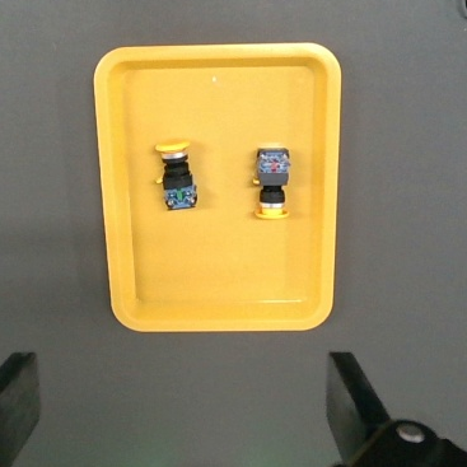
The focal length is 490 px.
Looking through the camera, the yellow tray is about 605 mm away.
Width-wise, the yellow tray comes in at 261 mm.
